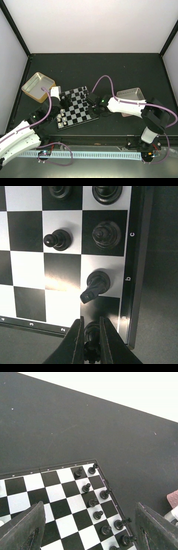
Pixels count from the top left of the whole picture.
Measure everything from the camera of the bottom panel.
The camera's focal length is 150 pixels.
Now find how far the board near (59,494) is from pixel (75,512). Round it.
5 cm
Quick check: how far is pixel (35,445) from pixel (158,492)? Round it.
35 cm
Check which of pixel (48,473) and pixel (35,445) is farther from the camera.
pixel (35,445)
